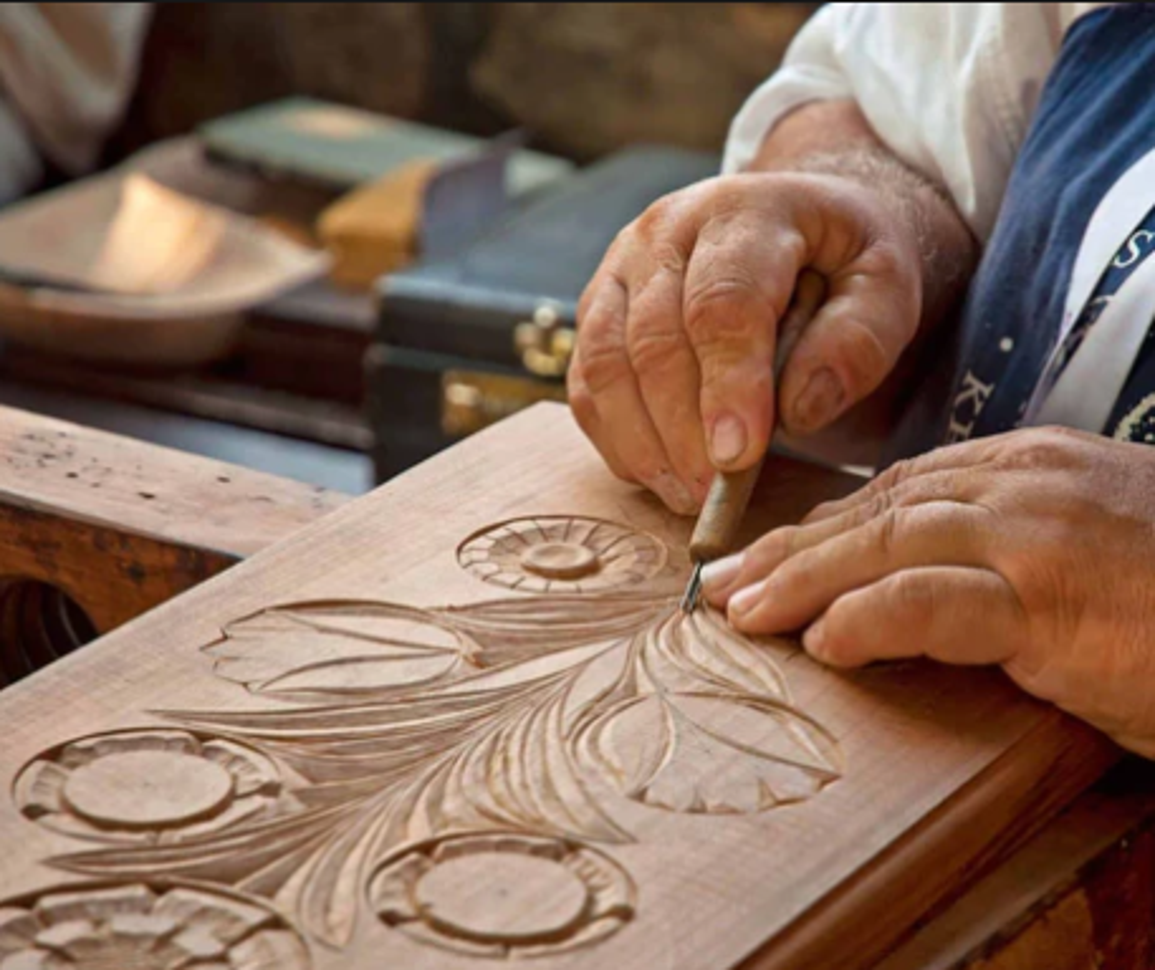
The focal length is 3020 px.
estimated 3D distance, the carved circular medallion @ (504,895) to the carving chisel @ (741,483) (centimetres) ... 21.5
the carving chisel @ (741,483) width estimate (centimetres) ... 1.5
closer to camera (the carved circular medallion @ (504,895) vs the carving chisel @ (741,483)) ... carved circular medallion
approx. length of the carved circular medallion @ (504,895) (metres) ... 0.071
